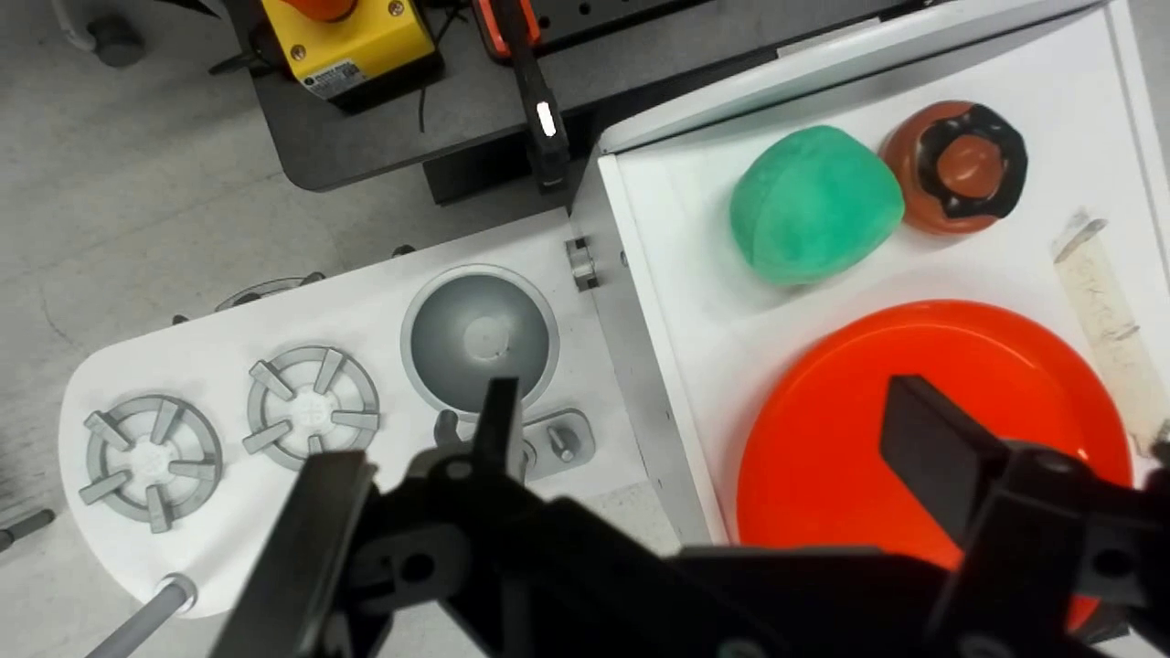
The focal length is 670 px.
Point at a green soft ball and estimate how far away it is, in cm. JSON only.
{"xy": [813, 206], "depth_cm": 25.9}
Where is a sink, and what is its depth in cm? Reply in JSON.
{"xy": [480, 339], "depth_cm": 73.1}
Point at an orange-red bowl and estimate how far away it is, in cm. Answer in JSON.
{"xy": [849, 429], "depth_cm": 32.0}
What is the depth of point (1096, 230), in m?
0.322
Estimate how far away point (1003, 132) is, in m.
0.294
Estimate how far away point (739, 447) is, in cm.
32.4
